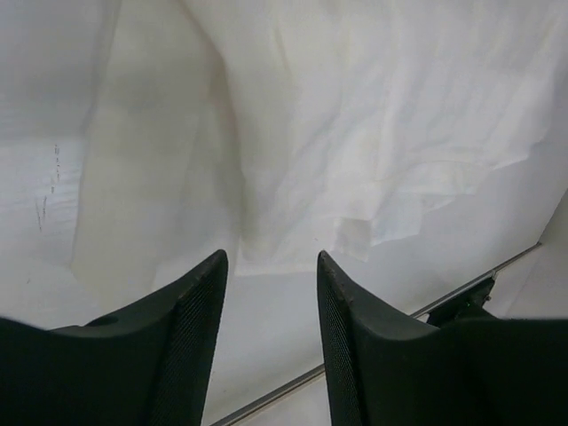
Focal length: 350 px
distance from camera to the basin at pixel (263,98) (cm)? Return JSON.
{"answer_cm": null}
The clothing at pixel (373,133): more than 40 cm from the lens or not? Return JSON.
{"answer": false}
